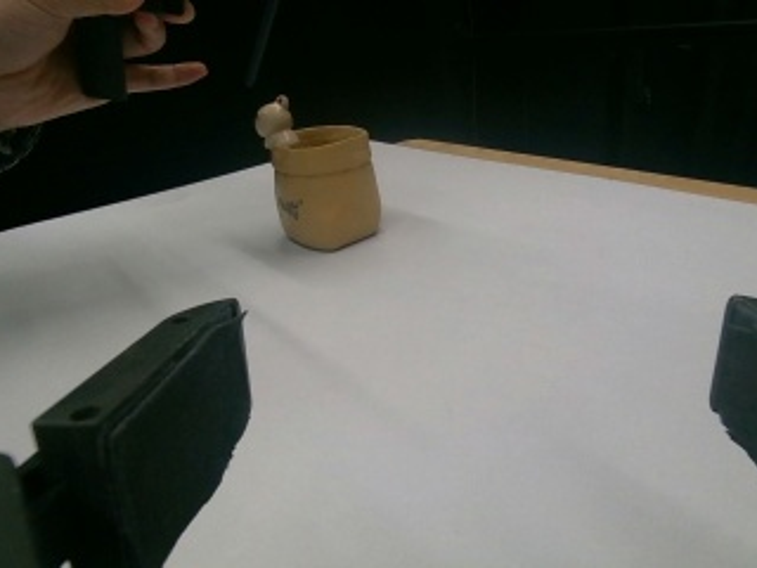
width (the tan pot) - 2.8 inches
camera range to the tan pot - 14.1 inches
